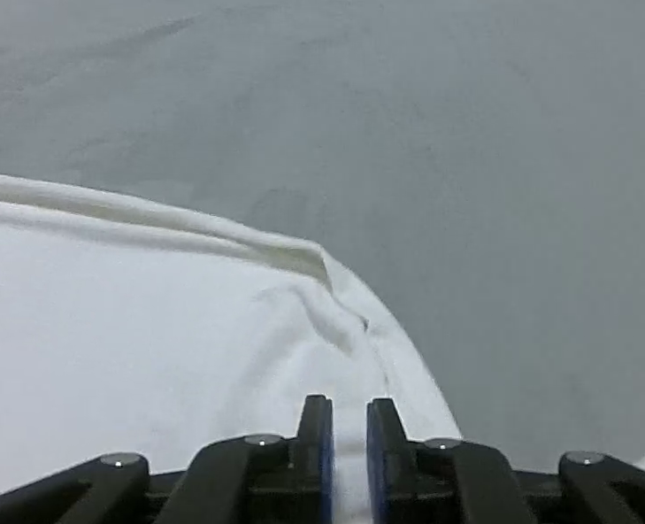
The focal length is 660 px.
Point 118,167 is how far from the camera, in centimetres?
28.9

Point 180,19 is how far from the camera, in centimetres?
41.2

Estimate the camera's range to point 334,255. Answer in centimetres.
25.2

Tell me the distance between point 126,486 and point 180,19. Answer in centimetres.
38.6

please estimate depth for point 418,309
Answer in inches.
9.2

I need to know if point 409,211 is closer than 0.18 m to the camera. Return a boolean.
False

